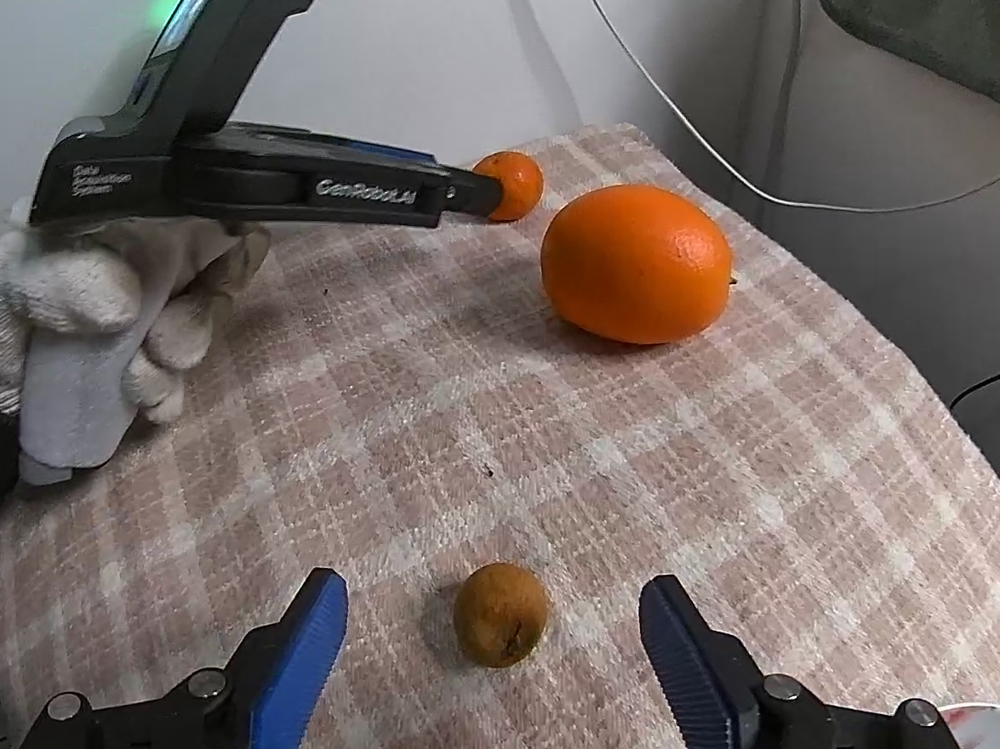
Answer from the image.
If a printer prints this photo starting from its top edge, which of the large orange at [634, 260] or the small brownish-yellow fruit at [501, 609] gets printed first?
the large orange
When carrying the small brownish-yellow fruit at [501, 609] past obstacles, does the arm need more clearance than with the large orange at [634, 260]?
no
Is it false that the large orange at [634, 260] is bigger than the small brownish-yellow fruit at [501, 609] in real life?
no
